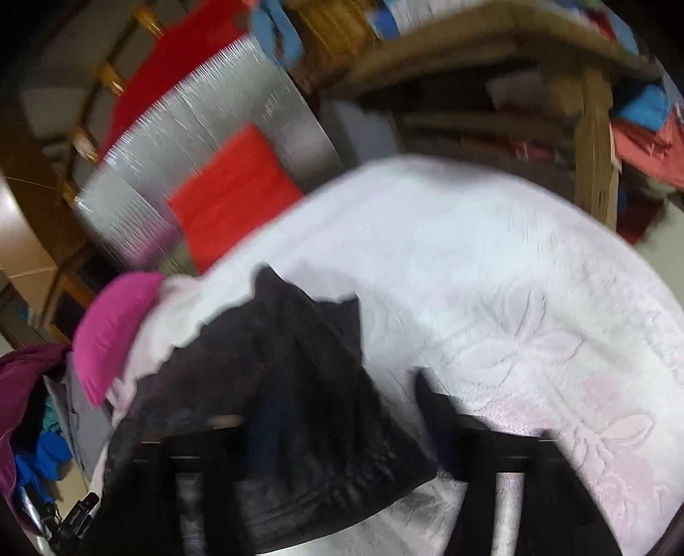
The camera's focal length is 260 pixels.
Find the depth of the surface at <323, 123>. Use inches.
30.2
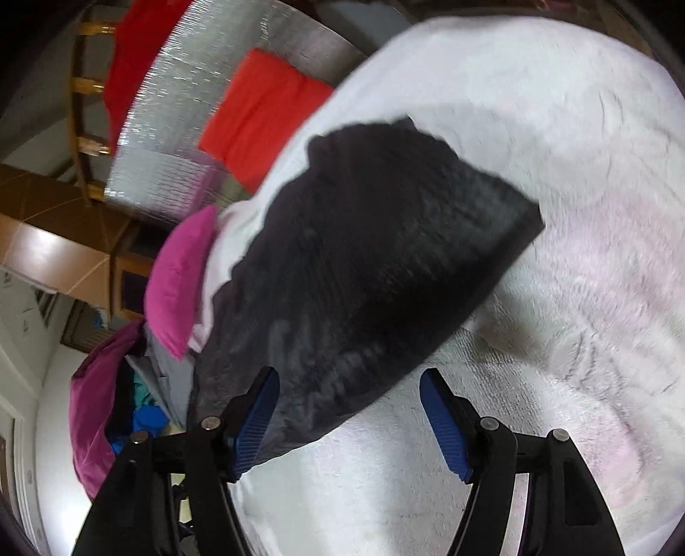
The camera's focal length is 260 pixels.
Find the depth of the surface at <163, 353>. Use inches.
27.5
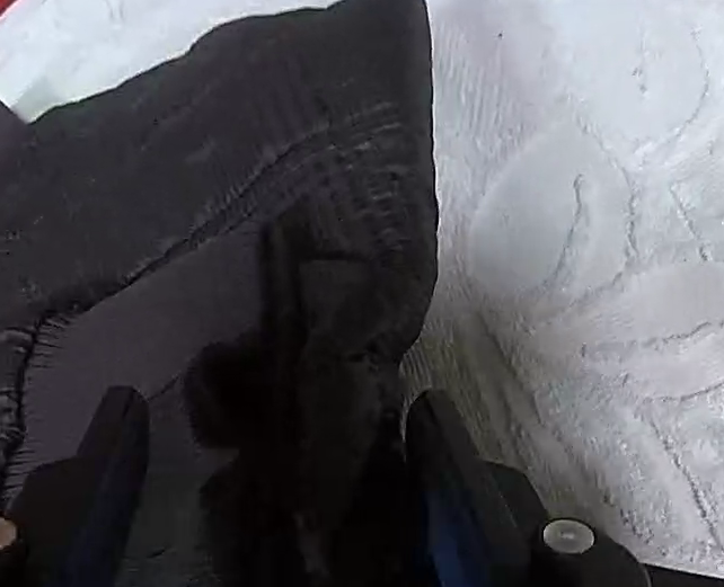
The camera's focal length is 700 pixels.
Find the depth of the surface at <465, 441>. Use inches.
4.1
